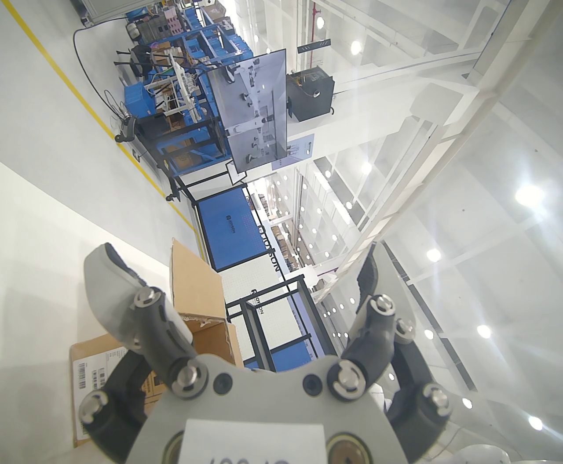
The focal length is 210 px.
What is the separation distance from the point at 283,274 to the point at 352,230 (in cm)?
336.1

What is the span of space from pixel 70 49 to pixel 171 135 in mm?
1138

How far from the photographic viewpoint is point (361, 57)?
370.6 cm

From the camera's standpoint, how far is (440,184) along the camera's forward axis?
13.108 ft

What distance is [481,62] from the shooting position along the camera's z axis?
2.675 metres

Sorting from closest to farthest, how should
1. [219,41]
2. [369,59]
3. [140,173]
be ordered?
[140,173] → [369,59] → [219,41]

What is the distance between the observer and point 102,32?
2420 millimetres

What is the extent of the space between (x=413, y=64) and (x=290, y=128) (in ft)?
7.101

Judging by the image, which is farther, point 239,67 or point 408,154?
point 408,154

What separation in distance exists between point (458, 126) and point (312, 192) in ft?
11.591

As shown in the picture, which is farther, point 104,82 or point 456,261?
point 456,261

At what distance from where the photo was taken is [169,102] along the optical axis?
105.12 inches

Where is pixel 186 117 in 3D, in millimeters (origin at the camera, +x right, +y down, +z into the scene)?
(-1116, -1600, 2796)

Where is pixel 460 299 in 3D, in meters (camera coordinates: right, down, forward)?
(4.081, 1.363, 4.265)

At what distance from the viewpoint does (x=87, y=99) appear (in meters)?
1.694

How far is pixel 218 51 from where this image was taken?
4000 mm

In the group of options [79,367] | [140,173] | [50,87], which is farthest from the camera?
[140,173]

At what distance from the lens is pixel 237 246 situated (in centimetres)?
365.6

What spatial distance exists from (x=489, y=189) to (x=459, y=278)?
1.897 meters

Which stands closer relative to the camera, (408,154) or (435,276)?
(408,154)

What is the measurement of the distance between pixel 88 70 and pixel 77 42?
27.5cm

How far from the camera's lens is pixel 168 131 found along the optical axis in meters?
2.488

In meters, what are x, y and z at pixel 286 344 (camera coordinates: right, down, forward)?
(0.238, 1.522, 2.919)
